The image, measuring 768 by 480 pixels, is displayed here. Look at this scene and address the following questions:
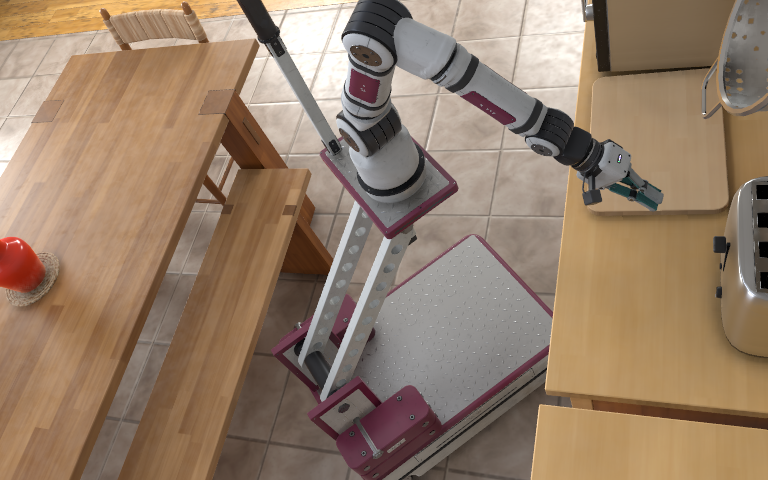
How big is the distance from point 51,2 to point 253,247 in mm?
3430

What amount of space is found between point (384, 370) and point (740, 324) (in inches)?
49.54

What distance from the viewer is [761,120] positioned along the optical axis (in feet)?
5.36

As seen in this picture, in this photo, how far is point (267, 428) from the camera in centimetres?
262.0

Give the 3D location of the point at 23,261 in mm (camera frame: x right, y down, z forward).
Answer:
(-1120, 67, 2183)

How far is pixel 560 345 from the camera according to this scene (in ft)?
4.91

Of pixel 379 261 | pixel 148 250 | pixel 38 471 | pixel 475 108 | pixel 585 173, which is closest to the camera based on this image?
pixel 585 173

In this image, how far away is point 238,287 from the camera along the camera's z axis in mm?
2435

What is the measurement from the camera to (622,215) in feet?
5.29

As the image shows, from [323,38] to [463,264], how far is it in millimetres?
1833

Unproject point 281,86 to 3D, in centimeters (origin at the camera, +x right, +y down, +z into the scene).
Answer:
(-53.1, -79.4, 363.8)

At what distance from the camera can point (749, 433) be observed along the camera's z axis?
1.29 meters

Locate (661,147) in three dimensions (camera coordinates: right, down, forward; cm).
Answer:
(65.3, -21.8, 165.3)

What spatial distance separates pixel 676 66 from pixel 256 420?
1.87m

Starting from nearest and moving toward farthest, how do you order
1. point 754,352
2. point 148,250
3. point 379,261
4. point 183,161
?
point 754,352 < point 379,261 < point 148,250 < point 183,161

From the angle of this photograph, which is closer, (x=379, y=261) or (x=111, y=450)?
(x=379, y=261)

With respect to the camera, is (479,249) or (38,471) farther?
(479,249)

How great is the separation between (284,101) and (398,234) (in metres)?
2.05

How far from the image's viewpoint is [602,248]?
158.5 cm

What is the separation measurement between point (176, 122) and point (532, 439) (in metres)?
1.65

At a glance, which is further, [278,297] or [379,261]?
[278,297]

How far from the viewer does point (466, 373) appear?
7.336ft

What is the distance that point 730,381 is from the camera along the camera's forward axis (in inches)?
53.24
